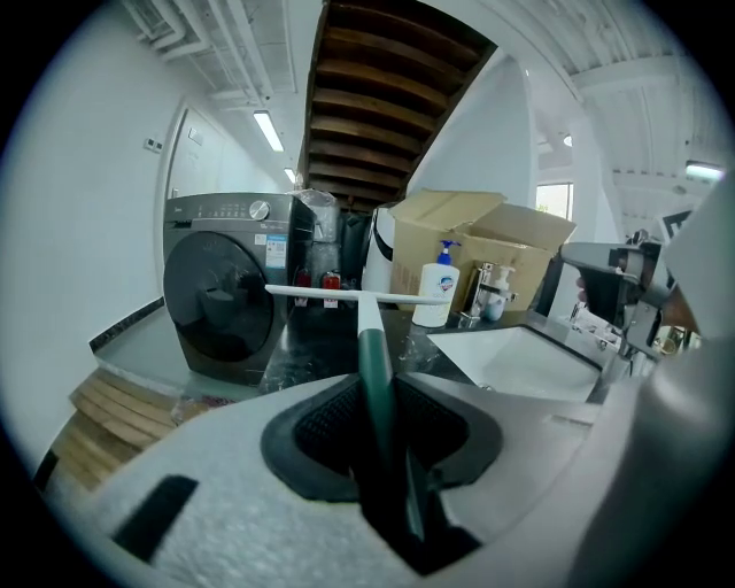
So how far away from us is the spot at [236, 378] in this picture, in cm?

Depth: 61.0 centimetres.

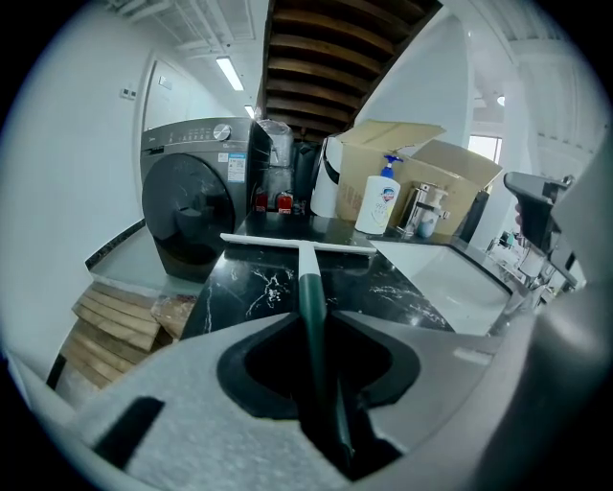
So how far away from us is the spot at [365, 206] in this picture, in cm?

Depth: 34.2 centimetres.

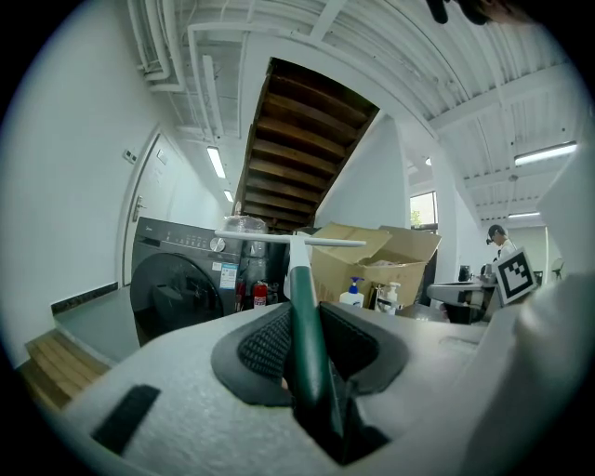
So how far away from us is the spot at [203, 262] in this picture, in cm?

Depth: 52.9 centimetres.

